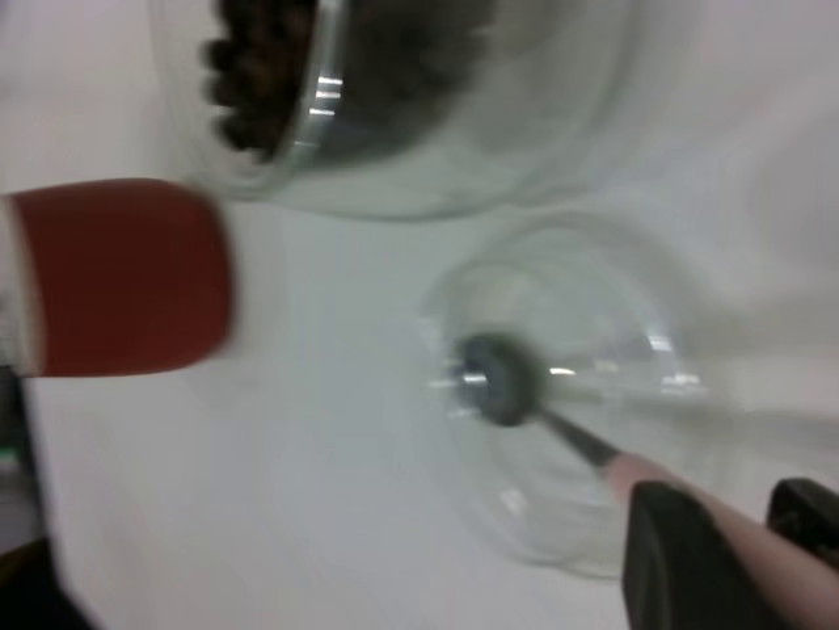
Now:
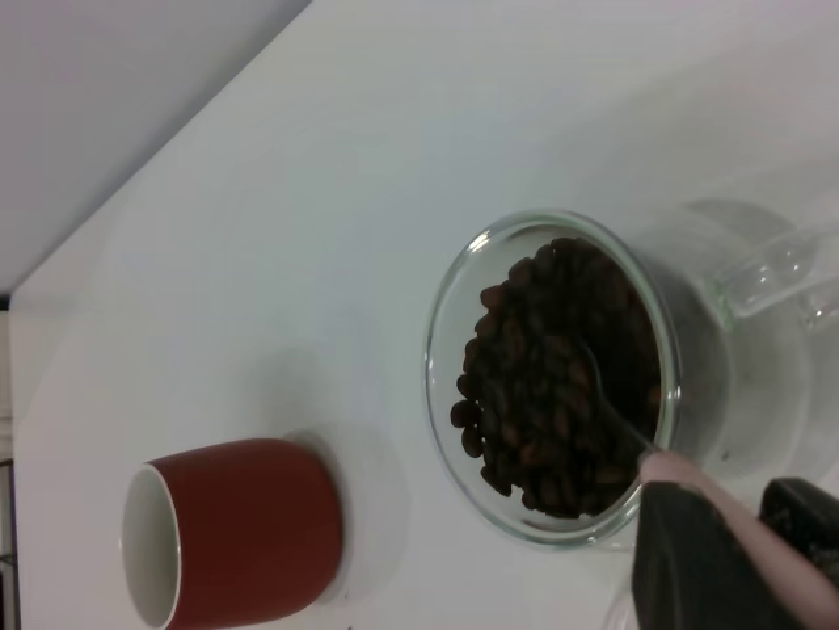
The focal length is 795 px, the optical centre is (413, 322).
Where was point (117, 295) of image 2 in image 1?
[55, 58]
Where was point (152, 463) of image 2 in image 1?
[12, 201]
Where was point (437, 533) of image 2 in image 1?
[308, 275]
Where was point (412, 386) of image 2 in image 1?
hidden
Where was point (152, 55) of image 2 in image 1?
out of view
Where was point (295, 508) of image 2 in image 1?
[173, 254]
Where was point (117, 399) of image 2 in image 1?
[66, 172]
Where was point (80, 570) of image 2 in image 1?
hidden
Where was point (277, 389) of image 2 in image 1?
[177, 136]
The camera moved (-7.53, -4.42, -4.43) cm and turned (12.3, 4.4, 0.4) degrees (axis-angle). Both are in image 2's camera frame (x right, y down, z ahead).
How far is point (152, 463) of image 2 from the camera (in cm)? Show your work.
In image 1: (12, 201)
Lens distortion: small
With the camera's turn undone = (12, 201) rotated by (-12.3, -4.4, -0.4) degrees = (-64, 374)
Disparity in x = -64 - 152 = -216 px
Pixels from centre = -64 - 413 = -477 px
Depth = (focal length * move right - pixels from centre * move ahead) / disparity = (795 * (-7.53) - (-477) * (-4.43)) / (-216) = (-5986.35 - 2113.11) / (-216) = -8099.46 / (-216) = 37.5 cm
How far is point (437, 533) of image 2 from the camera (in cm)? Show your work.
In image 1: (308, 275)
Lens distortion: small
With the camera's turn undone = (308, 275) rotated by (-12.3, -4.4, -0.4) degrees = (244, 448)
Disparity in x = 244 - 437 = -193 px
Pixels from centre = 244 - 413 = -169 px
Depth = (focal length * move right - pixels from centre * move ahead) / disparity = (795 * (-7.53) - (-169) * (-4.43)) / (-193) = (-5986.35 - 748.67) / (-193) = -6735.02 / (-193) = 34.9 cm
